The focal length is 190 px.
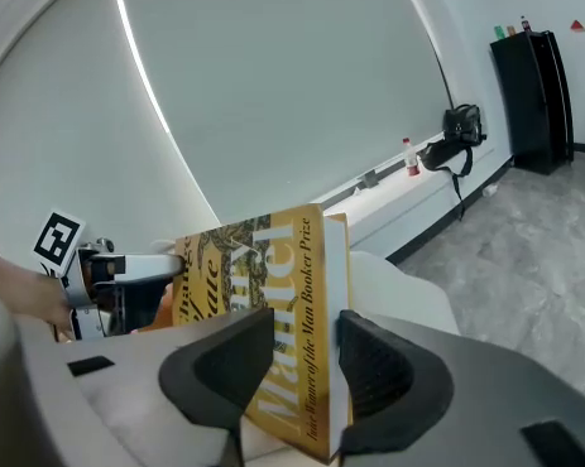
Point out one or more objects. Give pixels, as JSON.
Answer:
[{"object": "book", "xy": [273, 306]}]

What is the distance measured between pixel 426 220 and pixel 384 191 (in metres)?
0.296

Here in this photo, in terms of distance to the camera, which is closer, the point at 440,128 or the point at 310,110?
the point at 310,110

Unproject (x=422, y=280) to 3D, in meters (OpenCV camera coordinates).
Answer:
(0.419, 0.162, 0.539)

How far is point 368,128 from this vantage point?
0.889m

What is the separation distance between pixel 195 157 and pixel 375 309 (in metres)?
0.922

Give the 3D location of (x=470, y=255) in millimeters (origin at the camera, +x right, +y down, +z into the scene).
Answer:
(884, 129, 733)

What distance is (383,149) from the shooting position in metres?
0.948

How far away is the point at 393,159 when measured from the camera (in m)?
0.985

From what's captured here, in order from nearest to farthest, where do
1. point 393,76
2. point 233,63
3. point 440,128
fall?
point 233,63, point 393,76, point 440,128

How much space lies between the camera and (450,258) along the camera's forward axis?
798 mm

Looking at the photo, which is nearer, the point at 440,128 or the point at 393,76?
the point at 393,76

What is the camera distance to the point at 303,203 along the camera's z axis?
3.117 feet

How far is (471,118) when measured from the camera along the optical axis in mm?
767

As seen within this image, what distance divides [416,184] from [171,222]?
126.0cm

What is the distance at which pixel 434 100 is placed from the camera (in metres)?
0.904

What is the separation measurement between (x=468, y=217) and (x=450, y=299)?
2.085ft

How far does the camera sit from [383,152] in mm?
954
